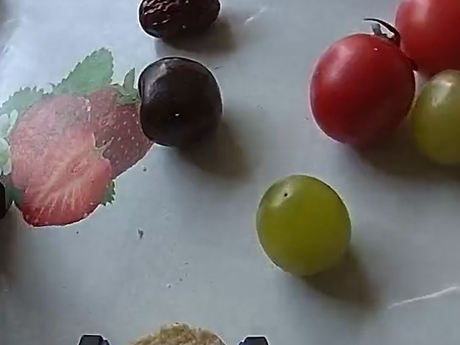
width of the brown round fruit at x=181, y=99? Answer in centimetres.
Approximately 2.4 centimetres.

